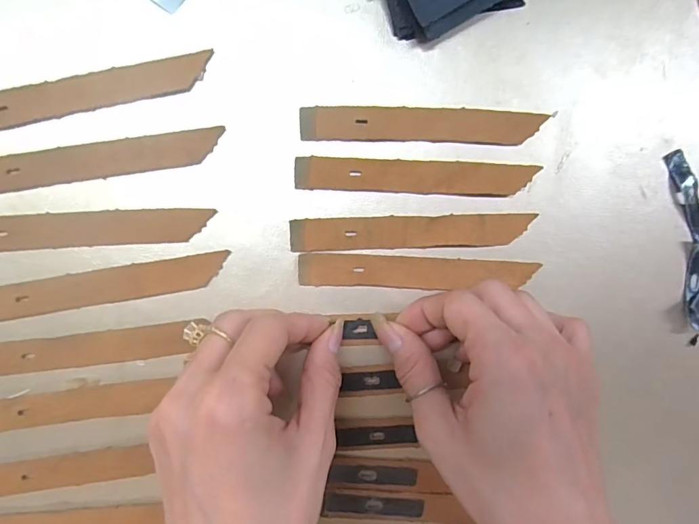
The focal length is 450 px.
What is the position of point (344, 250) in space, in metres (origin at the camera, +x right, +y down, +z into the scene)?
(-0.003, -0.006, 0.234)

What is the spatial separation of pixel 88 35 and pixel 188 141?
0.219ft

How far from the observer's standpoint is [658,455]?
0.855 ft

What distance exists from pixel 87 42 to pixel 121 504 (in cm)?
22.9

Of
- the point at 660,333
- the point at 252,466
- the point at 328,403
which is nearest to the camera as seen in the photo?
the point at 252,466

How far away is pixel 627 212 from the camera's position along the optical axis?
0.822 feet

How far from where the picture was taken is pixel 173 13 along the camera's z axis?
0.219 m

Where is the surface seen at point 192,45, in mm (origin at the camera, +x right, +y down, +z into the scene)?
(-76, -105, 219)

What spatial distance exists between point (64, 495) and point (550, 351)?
24.2 cm

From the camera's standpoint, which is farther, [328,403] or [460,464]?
[328,403]

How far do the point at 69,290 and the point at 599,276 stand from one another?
27.7cm

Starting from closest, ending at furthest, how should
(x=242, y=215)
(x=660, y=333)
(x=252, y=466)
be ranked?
1. (x=252, y=466)
2. (x=242, y=215)
3. (x=660, y=333)

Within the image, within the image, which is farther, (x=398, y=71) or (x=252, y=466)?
(x=398, y=71)

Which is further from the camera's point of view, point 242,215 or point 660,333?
point 660,333

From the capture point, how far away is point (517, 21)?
23.5 centimetres

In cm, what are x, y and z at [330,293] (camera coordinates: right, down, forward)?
(-1.0, 1.6, 23.7)

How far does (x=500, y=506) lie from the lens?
0.172 meters

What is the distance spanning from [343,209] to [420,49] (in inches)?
3.60

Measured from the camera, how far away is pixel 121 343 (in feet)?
0.736

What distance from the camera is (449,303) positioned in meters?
0.205

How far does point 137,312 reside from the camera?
0.227 m

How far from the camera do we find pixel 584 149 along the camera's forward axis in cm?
24.5

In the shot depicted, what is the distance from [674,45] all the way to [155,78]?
272 millimetres
